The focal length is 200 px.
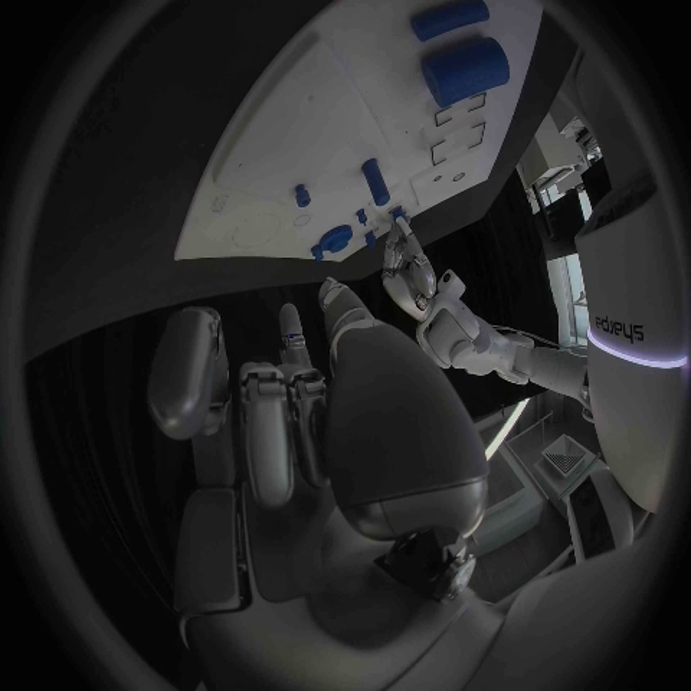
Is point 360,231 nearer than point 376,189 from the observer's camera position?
No

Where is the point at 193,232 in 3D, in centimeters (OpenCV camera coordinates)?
(-14.8, -9.1, 14.9)

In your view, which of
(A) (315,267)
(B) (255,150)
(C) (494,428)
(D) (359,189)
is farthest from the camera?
(C) (494,428)

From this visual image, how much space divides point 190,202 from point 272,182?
0.08m

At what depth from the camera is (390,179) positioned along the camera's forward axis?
21.5 centimetres

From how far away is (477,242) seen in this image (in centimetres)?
119.1

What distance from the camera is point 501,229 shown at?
101.1 cm

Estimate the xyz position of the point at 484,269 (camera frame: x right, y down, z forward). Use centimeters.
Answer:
(112.0, -46.7, 121.2)

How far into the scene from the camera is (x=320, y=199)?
0.621 feet

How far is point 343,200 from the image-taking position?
22.1 cm

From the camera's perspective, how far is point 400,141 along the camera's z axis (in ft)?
0.51

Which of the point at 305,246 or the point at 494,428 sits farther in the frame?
the point at 494,428

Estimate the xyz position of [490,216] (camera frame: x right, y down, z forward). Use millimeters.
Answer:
(1102, -756, 1046)

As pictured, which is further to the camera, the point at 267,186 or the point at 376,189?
the point at 376,189

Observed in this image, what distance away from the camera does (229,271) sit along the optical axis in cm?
27.2

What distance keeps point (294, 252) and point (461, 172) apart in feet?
0.98

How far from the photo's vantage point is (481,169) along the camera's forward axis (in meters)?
0.22

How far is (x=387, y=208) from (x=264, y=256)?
0.687ft

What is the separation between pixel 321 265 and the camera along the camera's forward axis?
45.6cm

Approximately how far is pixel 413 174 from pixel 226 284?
0.33 metres

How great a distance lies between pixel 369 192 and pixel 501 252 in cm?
146.4

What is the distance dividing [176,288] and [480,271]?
1737 mm

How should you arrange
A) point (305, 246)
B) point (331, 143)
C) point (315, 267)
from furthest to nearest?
point (315, 267), point (305, 246), point (331, 143)
